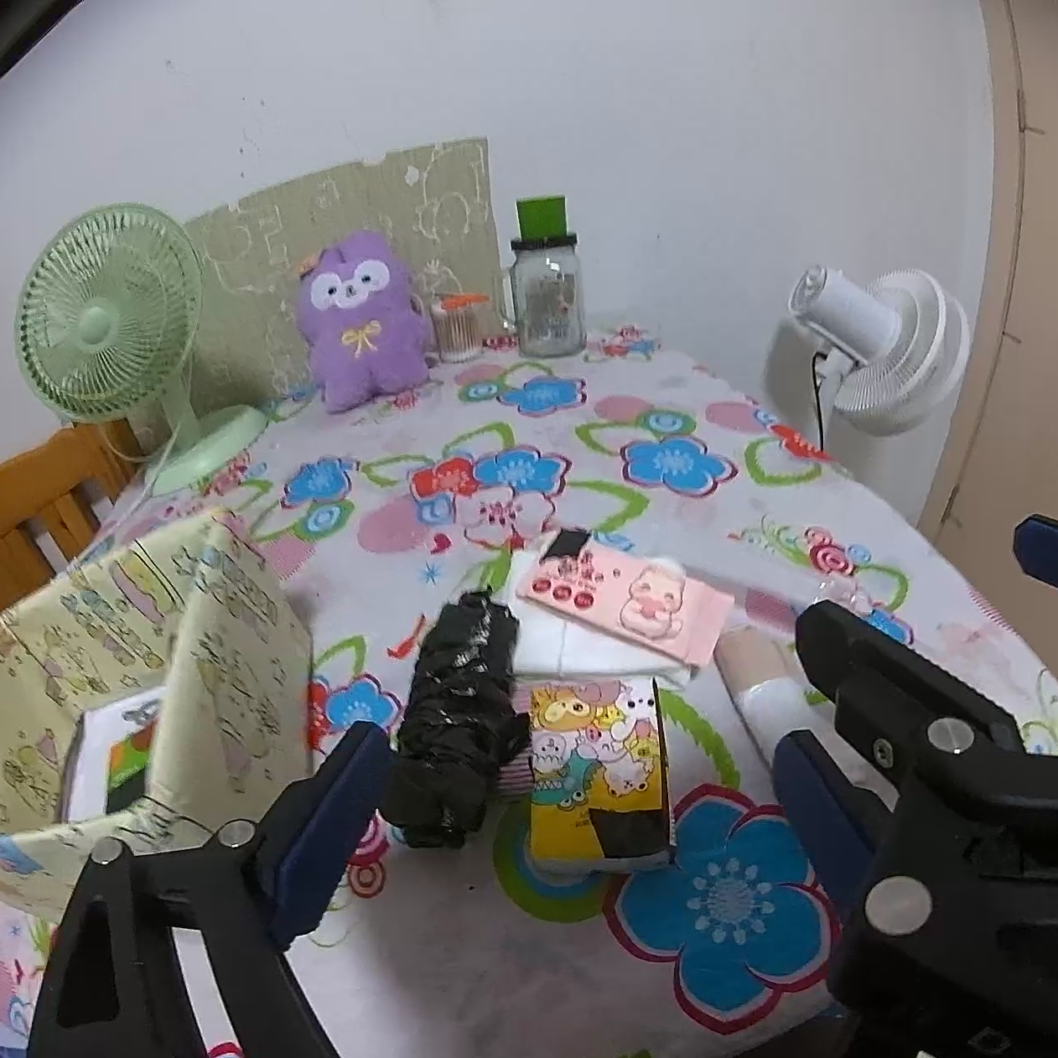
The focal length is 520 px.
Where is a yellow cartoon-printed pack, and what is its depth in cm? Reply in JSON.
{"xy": [604, 772], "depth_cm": 17.7}
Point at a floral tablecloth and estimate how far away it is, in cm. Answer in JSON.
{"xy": [490, 948], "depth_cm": 15.0}
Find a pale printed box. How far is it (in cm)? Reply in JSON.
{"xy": [230, 655], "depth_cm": 15.9}
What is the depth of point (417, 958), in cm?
14.6
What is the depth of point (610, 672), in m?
0.223
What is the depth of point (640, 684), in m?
0.204
